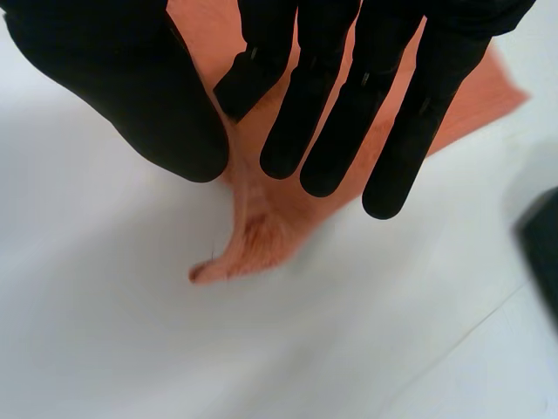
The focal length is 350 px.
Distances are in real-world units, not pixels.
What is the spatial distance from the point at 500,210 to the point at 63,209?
33.8 cm

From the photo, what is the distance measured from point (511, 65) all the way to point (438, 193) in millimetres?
200

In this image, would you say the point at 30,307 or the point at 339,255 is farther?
the point at 339,255

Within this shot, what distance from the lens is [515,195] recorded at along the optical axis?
0.314m

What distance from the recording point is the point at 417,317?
250mm

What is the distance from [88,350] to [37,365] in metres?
0.025

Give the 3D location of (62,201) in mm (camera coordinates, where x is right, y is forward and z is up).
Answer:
(-124, 198, 3)

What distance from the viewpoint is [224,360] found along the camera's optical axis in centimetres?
20.7

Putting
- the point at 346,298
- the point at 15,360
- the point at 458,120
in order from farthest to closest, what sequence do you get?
the point at 458,120, the point at 346,298, the point at 15,360

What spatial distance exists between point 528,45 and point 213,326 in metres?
0.451

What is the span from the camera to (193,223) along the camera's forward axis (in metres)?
0.214

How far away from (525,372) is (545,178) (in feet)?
0.602

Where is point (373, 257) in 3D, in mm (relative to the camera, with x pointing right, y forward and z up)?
(70, 247, -37)

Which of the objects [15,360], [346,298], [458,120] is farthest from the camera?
[458,120]

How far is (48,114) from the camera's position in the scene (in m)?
0.203

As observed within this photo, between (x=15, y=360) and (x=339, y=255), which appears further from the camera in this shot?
(x=339, y=255)

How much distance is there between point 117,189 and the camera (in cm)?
20.6

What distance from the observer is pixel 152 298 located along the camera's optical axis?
0.202 meters

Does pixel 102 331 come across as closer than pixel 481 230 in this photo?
Yes

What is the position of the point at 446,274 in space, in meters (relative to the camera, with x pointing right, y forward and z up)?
(0.133, 0.266, -0.053)

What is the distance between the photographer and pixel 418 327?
249 millimetres

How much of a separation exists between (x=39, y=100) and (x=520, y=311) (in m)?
0.385

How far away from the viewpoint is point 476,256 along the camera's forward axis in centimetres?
27.9
